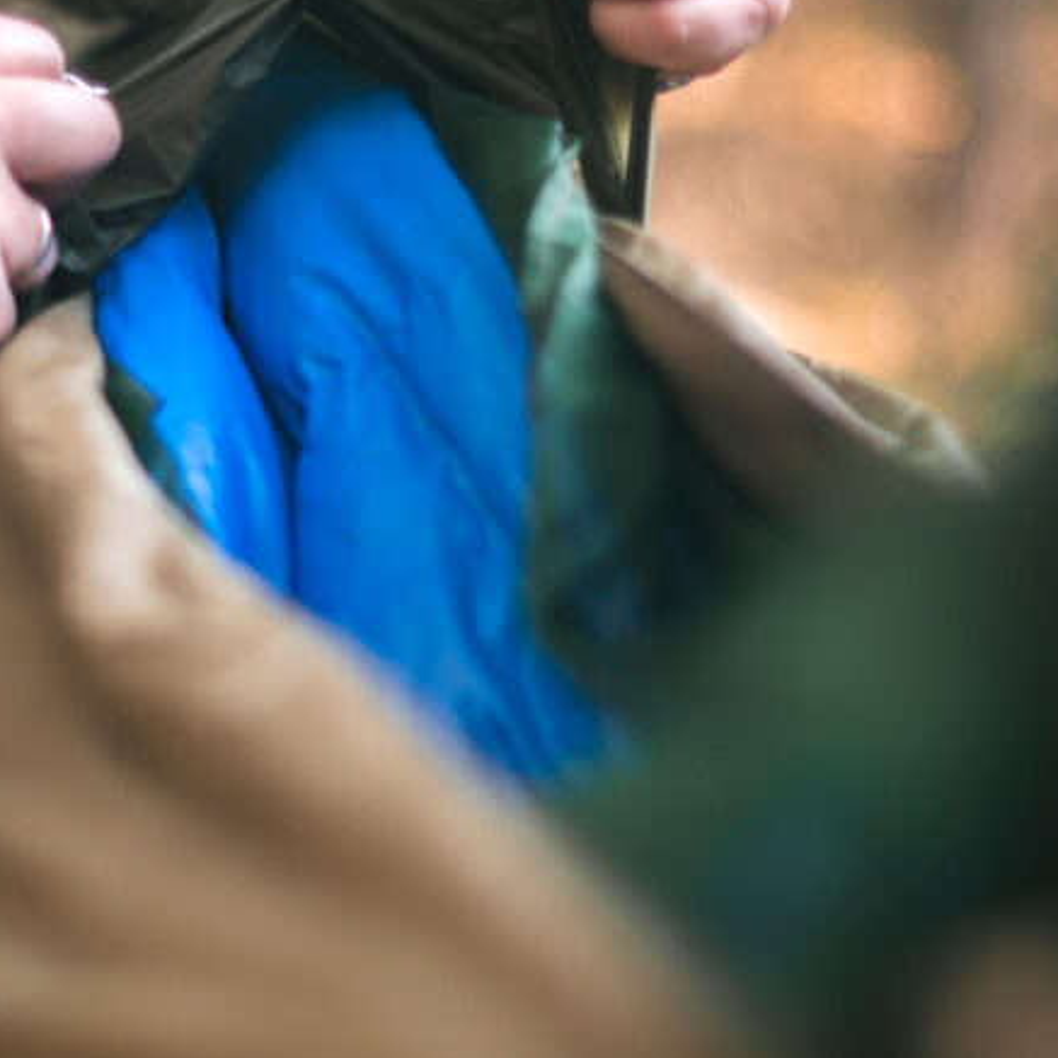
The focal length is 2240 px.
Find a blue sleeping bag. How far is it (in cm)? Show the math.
Position in the image: (357, 398)
Edges: (240, 112), (524, 775)
Apparent span = sqrt((524 - 240)^2 + (775 - 112)^2) = 721 px
True span ≈ 24.4 cm
Depth = focal length * true span / apparent span = 2240 * 24.4 / 721 = 75.8 cm
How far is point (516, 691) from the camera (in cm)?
65.9
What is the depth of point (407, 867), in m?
0.483
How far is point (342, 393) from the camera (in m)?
0.762
